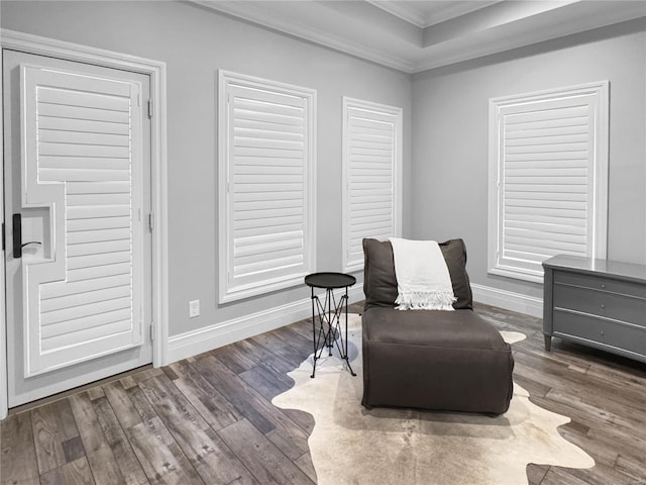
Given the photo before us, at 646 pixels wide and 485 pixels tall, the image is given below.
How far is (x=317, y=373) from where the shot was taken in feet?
9.14

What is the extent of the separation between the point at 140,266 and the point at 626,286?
3.31 metres

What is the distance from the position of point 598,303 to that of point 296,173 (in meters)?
2.57

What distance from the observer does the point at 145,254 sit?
2791mm

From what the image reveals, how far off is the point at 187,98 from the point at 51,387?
2085 mm

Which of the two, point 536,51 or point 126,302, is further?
point 536,51

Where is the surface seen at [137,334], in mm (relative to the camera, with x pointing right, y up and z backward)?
(-1277, -637, -2799)

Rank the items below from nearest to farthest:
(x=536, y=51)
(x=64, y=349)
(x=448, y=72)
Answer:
(x=64, y=349) → (x=536, y=51) → (x=448, y=72)

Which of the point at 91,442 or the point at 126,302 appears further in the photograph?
the point at 126,302

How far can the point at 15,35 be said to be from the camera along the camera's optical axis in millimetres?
2199

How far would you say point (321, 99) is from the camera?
12.6 ft

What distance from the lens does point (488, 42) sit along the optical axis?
13.0 ft

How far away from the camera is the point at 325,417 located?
2.26 metres

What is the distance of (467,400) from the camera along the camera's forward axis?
2209 millimetres

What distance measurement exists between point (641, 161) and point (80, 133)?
4.10 metres

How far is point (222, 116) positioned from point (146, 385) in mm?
1986

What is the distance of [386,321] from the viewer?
95.2 inches

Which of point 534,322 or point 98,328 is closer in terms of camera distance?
point 98,328

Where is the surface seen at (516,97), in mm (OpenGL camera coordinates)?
(1870, 1401, -3926)

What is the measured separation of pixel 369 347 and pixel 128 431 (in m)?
1.35

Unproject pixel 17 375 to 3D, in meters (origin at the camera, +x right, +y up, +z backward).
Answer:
(-1.76, -0.77, -2.34)

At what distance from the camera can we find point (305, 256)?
3.84 m

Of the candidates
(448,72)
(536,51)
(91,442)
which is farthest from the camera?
(448,72)
